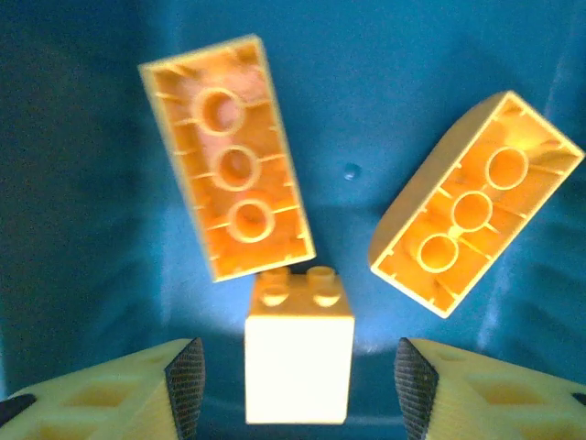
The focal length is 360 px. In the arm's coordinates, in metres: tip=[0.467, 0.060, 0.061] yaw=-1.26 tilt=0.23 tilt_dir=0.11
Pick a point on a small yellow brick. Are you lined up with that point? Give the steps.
Small yellow brick: at (299, 357)
Where the gripper would land: (297, 329)
Gap right in the picture ≈ 0.001 m
Gap up in the picture ≈ -0.009 m
Picture right, in the arm's axes = (cos(yaw), sin(yaw)) = (cos(-1.26), sin(-1.26)) = (0.306, -0.952)
Picture up, in the arm's axes = (-sin(yaw), cos(yaw)) = (0.952, 0.306)
Move = gap right × picture right + gap up × picture up = 0.001 × (0.306, -0.952) + (-0.009) × (0.952, 0.306) = (-0.008, -0.004) m
Target = tip + move = (0.467, 0.060) + (-0.008, -0.004) = (0.459, 0.056) m
Distance to move = √((-0.008)² + (-0.004)²) = 0.009 m
Lined up (within 0.02 m)? 0.009 < 0.02, so yes
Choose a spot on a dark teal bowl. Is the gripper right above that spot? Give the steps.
Dark teal bowl: at (83, 137)
Where the gripper would land: (297, 329)
Gap right in the picture ≈ -0.052 m
Gap up in the picture ≈ 0.057 m
Picture right, in the arm's axes = (cos(yaw), sin(yaw)) = (cos(-1.26), sin(-1.26)) = (0.306, -0.952)
Picture up, in the arm's axes = (-sin(yaw), cos(yaw)) = (0.952, 0.306)
Move = gap right × picture right + gap up × picture up = -0.052 × (0.306, -0.952) + 0.057 × (0.952, 0.306) = (0.038, 0.067) m
Target = tip + move = (0.467, 0.060) + (0.038, 0.067) = (0.505, 0.127) m
Distance to move = √(0.038² + 0.067²) = 0.077 m
Lined up (within 0.02 m)? 0.077 ≥ 0.02, so no
